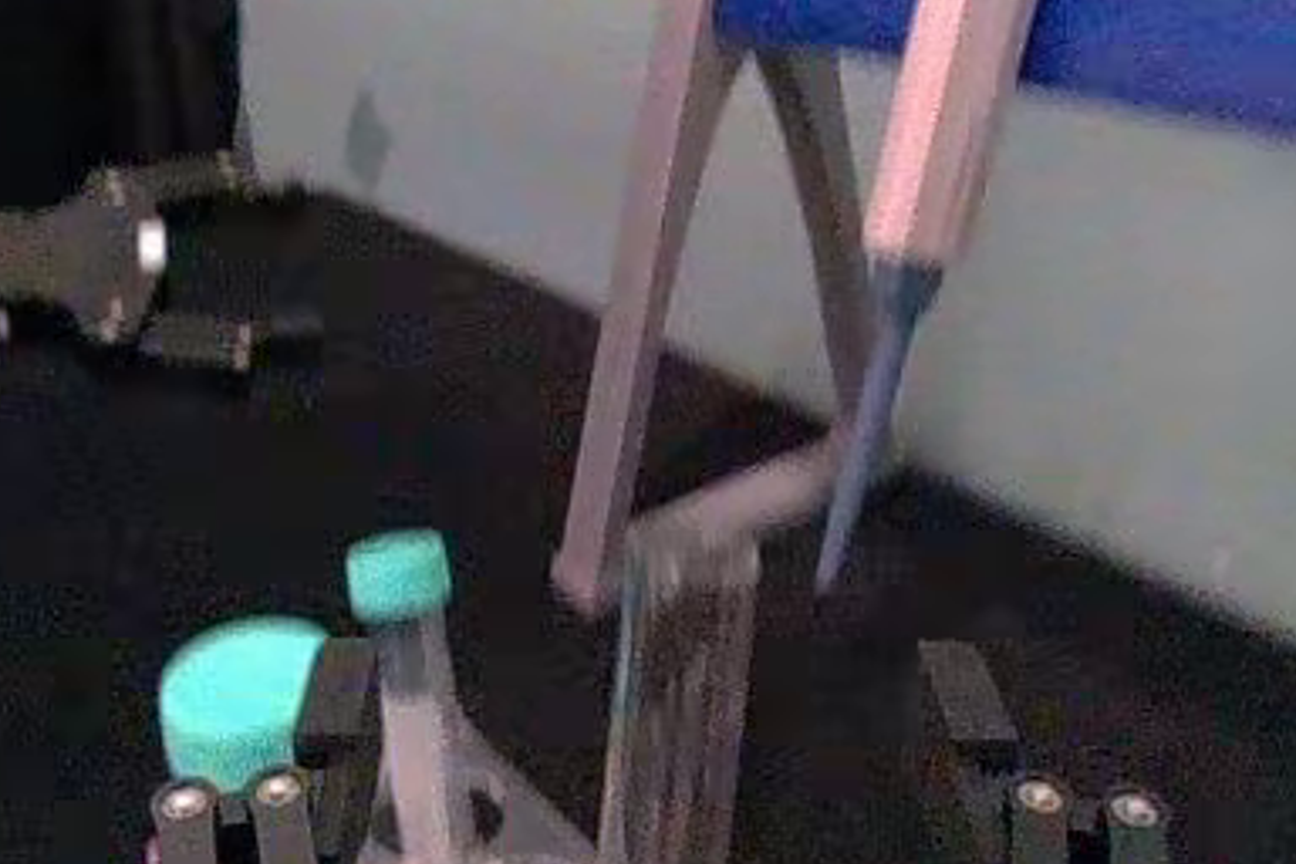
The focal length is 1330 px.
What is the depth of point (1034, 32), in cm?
33.8
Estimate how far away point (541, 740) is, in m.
0.42
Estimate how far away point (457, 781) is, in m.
0.29
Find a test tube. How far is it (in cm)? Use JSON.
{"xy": [680, 690], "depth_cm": 17.8}
